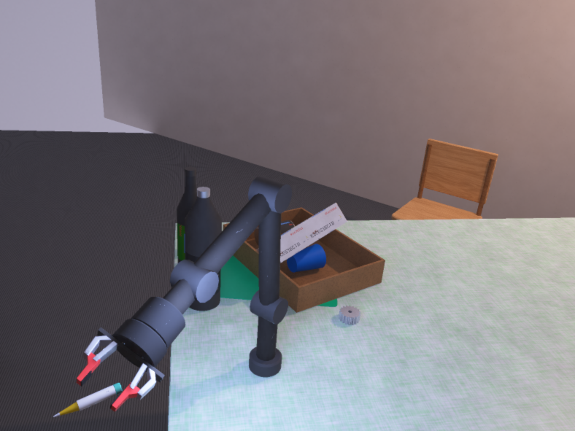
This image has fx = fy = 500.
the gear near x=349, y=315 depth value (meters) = 1.25
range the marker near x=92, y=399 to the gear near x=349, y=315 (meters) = 0.71
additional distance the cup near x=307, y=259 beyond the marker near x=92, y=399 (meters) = 0.74
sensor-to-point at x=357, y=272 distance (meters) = 1.36
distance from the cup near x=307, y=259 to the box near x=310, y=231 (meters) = 0.11
